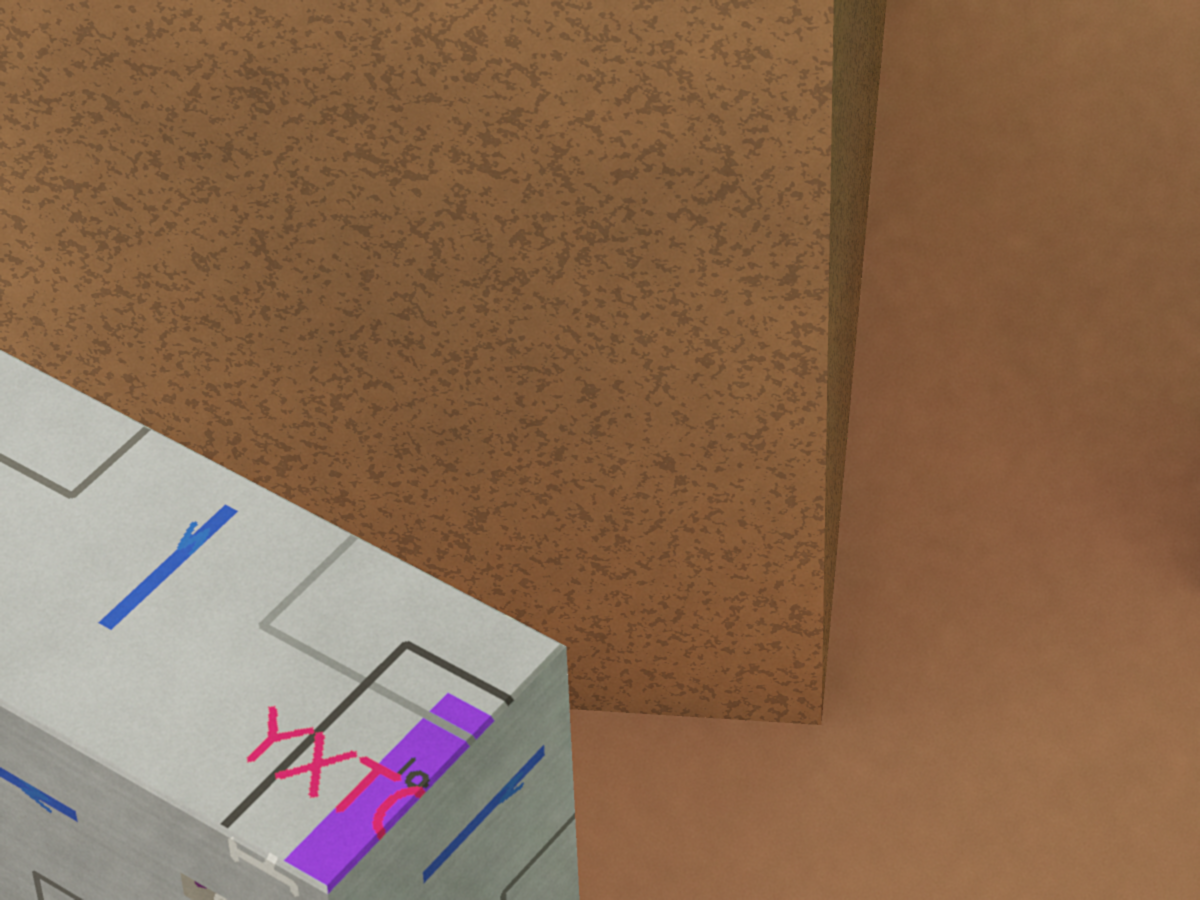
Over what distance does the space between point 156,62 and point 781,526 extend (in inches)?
6.88

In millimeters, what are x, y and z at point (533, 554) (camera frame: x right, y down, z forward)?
(-15, 23, 871)

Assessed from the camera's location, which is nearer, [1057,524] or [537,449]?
[537,449]

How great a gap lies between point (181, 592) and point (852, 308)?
1.066 ft

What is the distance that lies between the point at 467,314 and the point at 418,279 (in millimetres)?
13

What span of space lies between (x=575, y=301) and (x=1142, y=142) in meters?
0.27

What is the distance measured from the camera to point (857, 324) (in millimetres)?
994

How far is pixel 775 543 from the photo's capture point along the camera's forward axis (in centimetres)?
86.0

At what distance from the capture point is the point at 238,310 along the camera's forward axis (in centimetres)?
82.7

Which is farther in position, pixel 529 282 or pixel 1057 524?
pixel 1057 524

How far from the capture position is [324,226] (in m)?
0.81

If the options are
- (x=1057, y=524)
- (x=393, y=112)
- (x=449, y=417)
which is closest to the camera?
(x=393, y=112)

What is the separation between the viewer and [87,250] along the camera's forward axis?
2.689 feet

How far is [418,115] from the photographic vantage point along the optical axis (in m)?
0.78

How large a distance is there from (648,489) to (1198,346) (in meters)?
0.20

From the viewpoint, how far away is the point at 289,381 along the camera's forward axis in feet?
2.76

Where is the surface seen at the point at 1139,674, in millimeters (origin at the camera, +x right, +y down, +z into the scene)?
(124, 52, 909)

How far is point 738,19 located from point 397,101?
0.07m

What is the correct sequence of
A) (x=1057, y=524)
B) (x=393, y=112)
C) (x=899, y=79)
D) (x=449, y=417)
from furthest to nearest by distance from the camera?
1. (x=899, y=79)
2. (x=1057, y=524)
3. (x=449, y=417)
4. (x=393, y=112)

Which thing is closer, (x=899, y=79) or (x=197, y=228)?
(x=197, y=228)

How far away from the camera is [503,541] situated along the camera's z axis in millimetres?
869

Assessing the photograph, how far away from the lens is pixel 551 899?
0.69m

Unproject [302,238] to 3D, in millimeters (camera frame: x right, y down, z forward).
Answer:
(-61, -43, 811)
